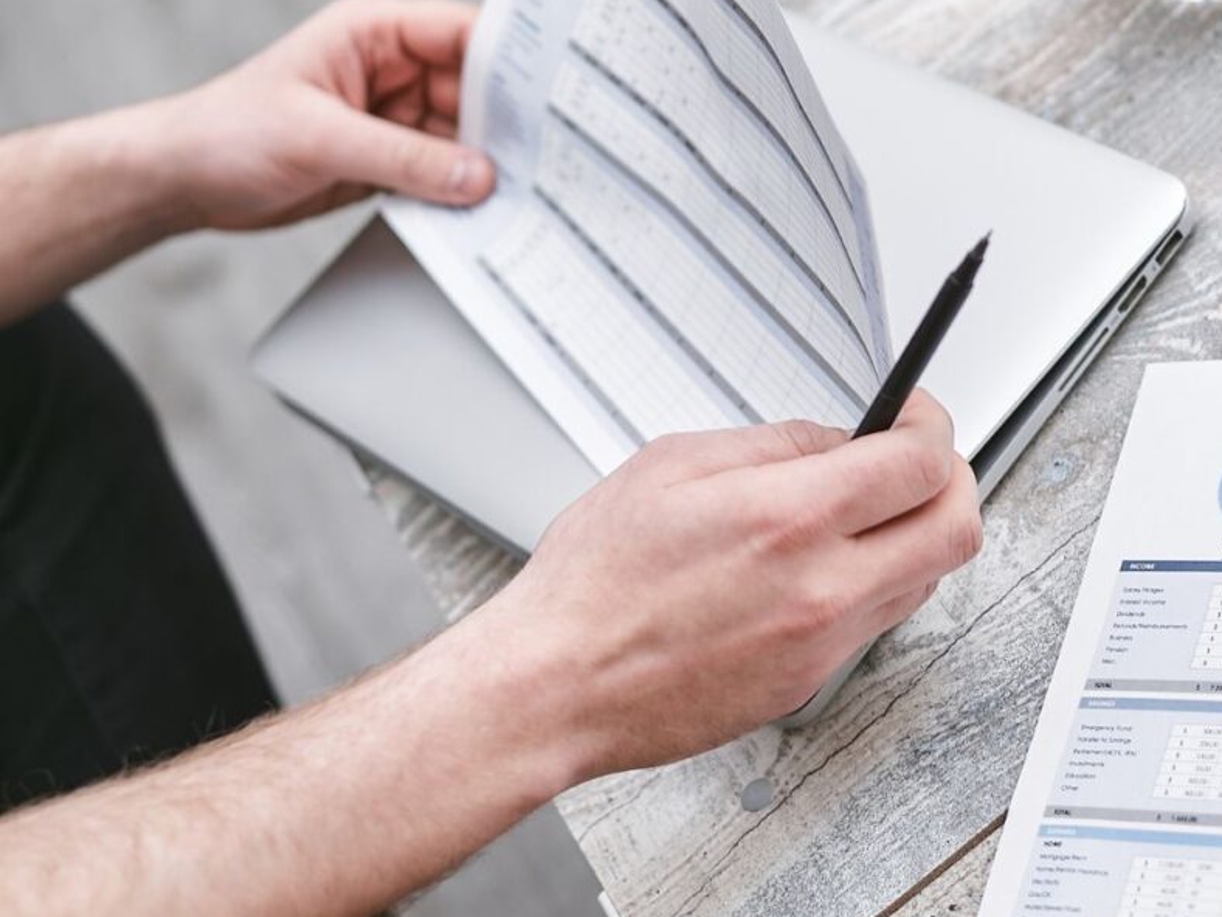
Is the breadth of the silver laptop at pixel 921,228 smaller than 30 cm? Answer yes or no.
no
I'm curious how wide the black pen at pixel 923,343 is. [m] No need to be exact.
Probably around 0.01 m.
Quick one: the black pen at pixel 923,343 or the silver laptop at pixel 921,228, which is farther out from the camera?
The more distant is the silver laptop.
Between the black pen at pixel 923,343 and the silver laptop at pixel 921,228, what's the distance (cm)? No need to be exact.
Estimated: 17 cm.
